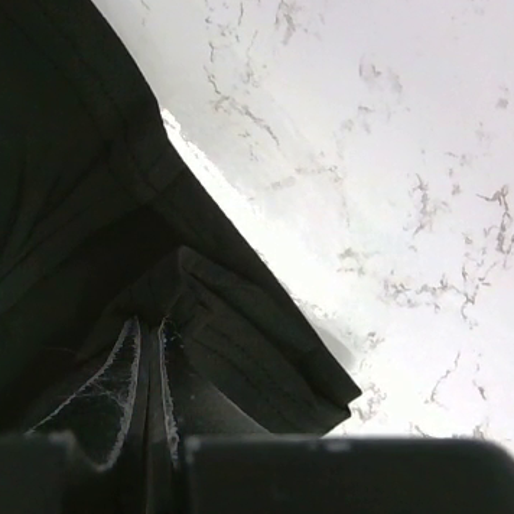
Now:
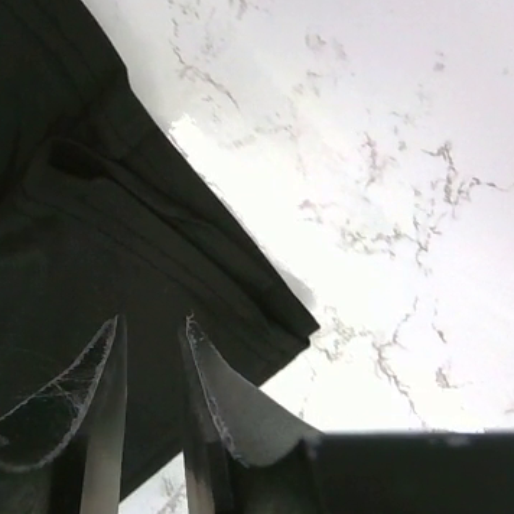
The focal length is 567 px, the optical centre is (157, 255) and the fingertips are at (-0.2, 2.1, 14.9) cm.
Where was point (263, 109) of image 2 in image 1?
[307, 146]
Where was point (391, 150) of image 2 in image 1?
[444, 195]
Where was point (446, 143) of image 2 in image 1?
[503, 187]
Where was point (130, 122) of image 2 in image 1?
[158, 162]
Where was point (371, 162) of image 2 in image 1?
[422, 207]
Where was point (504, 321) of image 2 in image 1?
out of view
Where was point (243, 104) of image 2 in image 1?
[284, 141]
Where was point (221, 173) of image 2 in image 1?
[256, 221]
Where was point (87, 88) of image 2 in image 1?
[108, 123]
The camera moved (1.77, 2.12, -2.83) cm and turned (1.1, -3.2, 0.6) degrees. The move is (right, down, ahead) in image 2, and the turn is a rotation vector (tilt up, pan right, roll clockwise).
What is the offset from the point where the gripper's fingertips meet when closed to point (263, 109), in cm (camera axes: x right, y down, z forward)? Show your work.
Same point in image 1: (307, 146)
Lens distortion: small
Without the rotation = (307, 146) rotated by (-1.1, 3.2, -0.6) degrees = (340, 154)
Shift in x = 340 − 263 = 77 px
Pixels from centre = 340 − 157 = 183 px
Depth = (focal length × move right − pixels from centre × move ahead) / shift = (567 × 1.77 − 183 × (-2.83)) / 77 = (1003.59 − (-517.89)) / 77 = 1521.48 / 77 = 19.8 cm
Right of the camera = (x − centre x) × depth / focal length = (263 − 157) × 19.8 / 567 = 3.7 cm
Down from the camera = (y − centre y) × depth / focal length = (109 − 255) × 19.8 / 567 = -5.1 cm
Offset = (right, down, depth) − fingertips = (3.7, -5.1, 19.8) − (-0.2, 2.1, 14.9) = (3.9, -7.2, 4.9) cm
Between the fingers? no
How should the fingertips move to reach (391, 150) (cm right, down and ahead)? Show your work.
Same point in image 1: (444, 195)
Lens distortion: small
Without the rotation = (444, 195) rotated by (-1.1, 3.2, -0.6) degrees = (484, 201)
Shift in x = 484 − 391 = 93 px
Pixels from centre = 484 − 157 = 327 px
Depth = (focal length × move right − pixels from centre × move ahead) / shift = (567 × 1.77 − 327 × (-2.83)) / 93 = (1003.59 − (-925.41)) / 93 = 1929 / 93 = 20.7 cm
Right of the camera = (x − centre x) × depth / focal length = (391 − 157) × 20.7 / 567 = 8.5 cm
Down from the camera = (y − centre y) × depth / focal length = (150 − 255) × 20.7 / 567 = -3.8 cm
Offset = (right, down, depth) − fingertips = (8.5, -3.8, 20.7) − (-0.2, 2.1, 14.9) = (8.7, -5.9, 5.8) cm
Between the fingers? no
